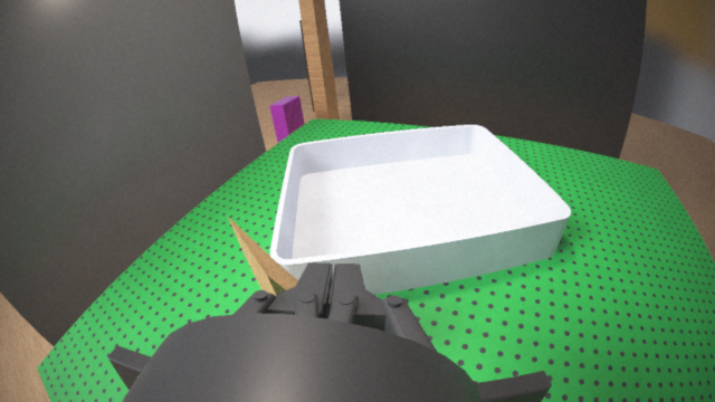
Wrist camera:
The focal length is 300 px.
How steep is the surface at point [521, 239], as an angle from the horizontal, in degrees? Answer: 90
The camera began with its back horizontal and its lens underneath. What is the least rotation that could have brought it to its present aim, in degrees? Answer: 55
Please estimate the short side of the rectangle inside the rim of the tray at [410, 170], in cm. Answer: 23.5
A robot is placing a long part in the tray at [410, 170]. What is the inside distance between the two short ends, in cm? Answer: 29.1
